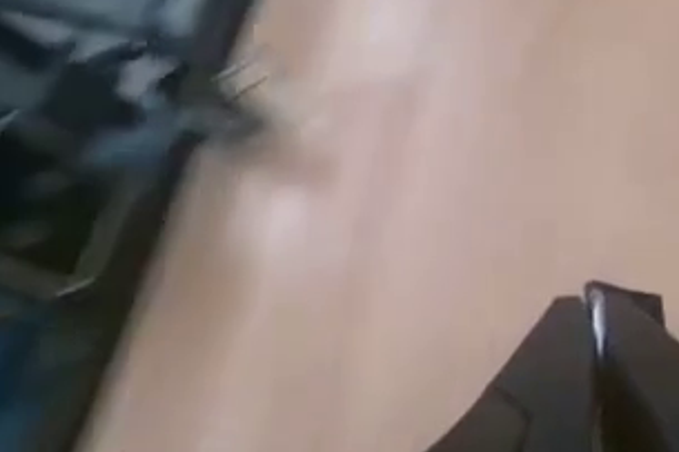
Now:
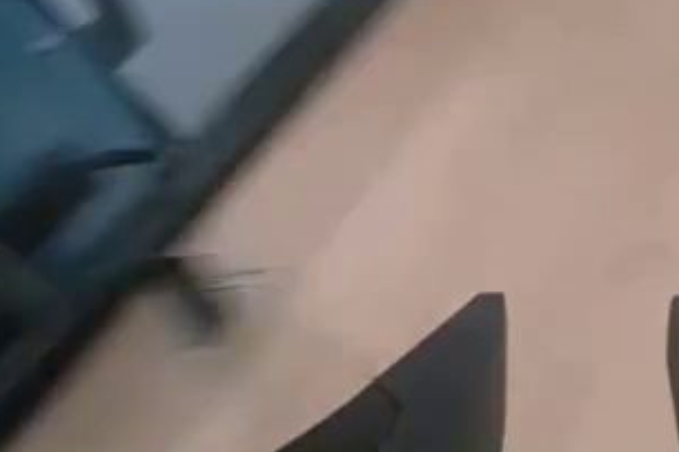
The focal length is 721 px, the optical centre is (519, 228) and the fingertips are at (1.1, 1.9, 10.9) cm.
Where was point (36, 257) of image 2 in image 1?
[83, 128]
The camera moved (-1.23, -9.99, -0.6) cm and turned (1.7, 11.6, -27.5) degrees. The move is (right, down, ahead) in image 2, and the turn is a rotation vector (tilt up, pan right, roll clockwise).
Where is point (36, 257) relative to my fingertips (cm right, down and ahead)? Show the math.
Match in image 1: (83, 128)
Lens distortion: small
Corrected for the turn = (83, 128) rotated by (-1.7, -11.6, 27.5) degrees = (-25, -118)
Disparity in y = -118 − 257 = -375 px
Pixels from centre = -118 − 228 = -346 px
Depth = (focal length × move down − pixels from centre × move ahead) / disparity = (721 × (-9.99) − (-346) × (-0.6)) / (-375) = (-7202.79 − 207.6) / (-375) = -7410.39 / (-375) = 19.8 cm
Right of the camera = (x − centre x) × depth / focal length = (36 − 519) × 19.8 / 721 = -13.3 cm
Down from the camera = (y − centre y) × depth / focal length = (257 − 228) × 19.8 / 721 = 0.8 cm
From the fingertips = (right, down, depth) − fingertips = (-13.3, 0.8, 19.8) − (1.1, 1.9, 10.9) = (-14.4, -1.1, 8.9) cm
If I closed now, would that point be between the fingertips? no
